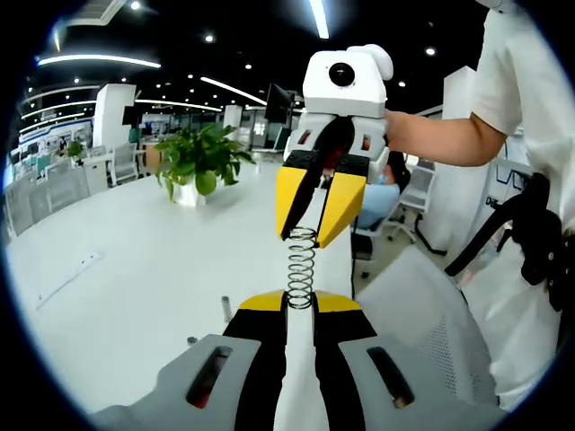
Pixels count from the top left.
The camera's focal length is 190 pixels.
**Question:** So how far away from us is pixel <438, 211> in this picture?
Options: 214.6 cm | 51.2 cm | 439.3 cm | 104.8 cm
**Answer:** 214.6 cm

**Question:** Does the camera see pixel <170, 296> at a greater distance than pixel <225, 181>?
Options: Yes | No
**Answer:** No

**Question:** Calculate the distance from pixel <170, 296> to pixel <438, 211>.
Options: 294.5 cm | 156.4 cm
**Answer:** 294.5 cm

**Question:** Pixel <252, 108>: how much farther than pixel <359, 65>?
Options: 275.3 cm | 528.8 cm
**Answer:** 528.8 cm

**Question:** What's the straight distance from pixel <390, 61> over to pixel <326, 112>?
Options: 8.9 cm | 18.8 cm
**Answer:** 8.9 cm

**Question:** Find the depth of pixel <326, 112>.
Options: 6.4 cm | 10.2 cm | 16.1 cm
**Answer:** 16.1 cm

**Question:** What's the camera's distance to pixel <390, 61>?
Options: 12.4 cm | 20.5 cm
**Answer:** 12.4 cm

